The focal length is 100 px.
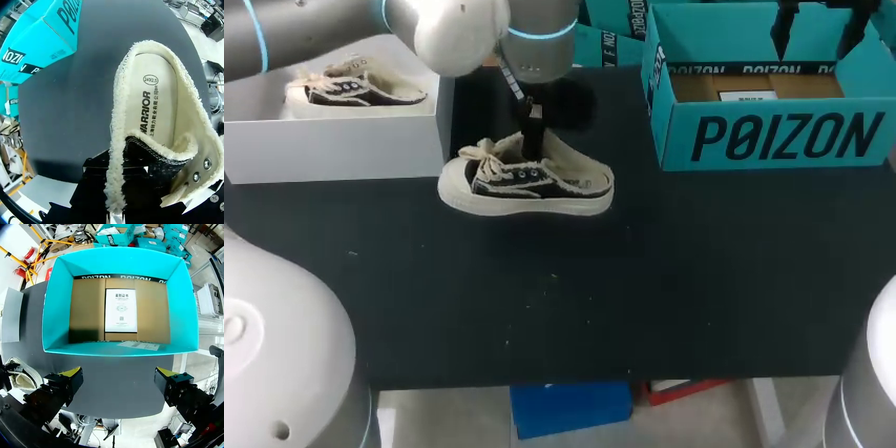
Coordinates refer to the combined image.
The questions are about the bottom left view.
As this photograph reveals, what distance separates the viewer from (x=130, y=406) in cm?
35.4

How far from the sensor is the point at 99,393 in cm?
36.0

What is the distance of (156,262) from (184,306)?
0.169 meters

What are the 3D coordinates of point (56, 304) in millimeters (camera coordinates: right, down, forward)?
(-171, -94, 255)

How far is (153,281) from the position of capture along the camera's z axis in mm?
328

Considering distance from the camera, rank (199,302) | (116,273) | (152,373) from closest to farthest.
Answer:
1. (116,273)
2. (152,373)
3. (199,302)

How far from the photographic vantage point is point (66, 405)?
0.065m

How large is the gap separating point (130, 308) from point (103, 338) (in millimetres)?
146

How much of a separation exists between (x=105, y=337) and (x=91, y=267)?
258 mm

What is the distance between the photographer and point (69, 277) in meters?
0.308

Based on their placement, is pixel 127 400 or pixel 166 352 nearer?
pixel 166 352

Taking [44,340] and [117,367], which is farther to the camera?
[117,367]

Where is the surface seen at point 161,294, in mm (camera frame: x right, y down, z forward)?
(191, -163, 328)

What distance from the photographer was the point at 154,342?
336 millimetres

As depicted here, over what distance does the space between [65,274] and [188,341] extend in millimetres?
458

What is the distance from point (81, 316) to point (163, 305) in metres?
0.318

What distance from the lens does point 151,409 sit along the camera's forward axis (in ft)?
1.147

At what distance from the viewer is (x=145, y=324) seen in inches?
13.36

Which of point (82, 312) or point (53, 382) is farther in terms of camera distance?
point (82, 312)

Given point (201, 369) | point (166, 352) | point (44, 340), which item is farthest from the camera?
point (201, 369)

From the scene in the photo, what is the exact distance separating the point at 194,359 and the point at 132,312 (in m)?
0.755

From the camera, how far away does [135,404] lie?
353 millimetres

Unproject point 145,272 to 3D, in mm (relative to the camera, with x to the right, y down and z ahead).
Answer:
(117, -230, 286)
